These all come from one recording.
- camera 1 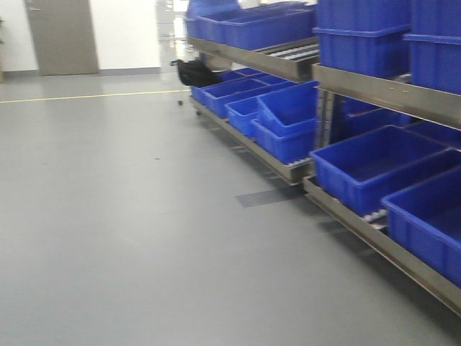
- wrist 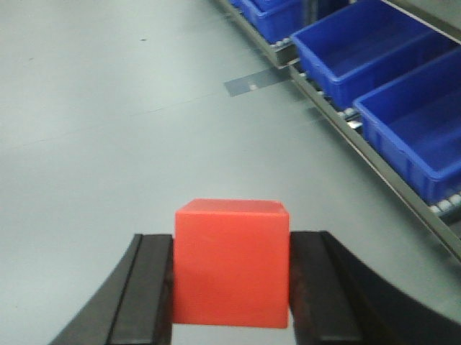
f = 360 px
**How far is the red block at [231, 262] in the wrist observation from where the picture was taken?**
approx. 0.4 ft

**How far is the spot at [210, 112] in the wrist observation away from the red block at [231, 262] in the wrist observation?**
approx. 5.4 ft

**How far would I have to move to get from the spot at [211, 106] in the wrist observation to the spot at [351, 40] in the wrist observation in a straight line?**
approx. 2.3 ft

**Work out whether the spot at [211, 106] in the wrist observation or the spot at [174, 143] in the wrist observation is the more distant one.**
the spot at [211, 106] in the wrist observation

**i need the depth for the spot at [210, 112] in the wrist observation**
approx. 5.7 ft

